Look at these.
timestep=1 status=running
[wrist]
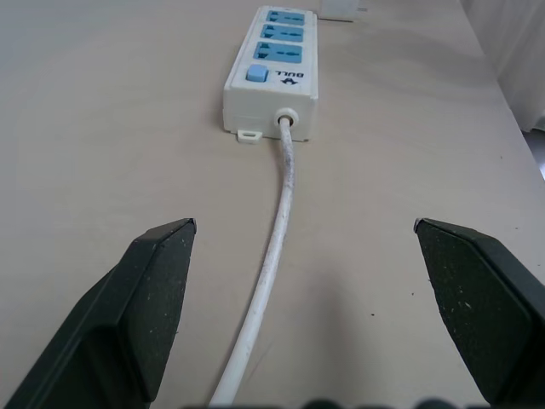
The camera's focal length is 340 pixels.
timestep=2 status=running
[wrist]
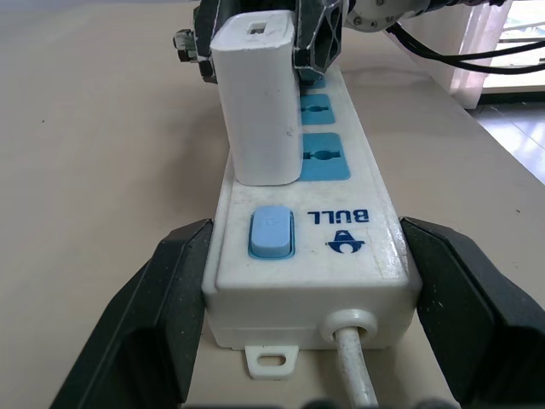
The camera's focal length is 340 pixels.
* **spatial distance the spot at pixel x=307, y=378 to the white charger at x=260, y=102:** 8.3 cm
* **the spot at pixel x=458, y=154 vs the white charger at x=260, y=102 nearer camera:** The white charger at x=260, y=102
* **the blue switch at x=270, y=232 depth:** 9.5 cm
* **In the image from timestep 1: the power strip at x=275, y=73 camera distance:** 20.6 cm
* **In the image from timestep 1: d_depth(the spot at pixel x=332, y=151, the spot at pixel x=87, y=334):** 15.3 cm
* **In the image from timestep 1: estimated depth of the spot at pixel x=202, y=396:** 11.0 cm
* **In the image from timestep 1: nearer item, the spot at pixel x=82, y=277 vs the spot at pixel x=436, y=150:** The spot at pixel x=82, y=277
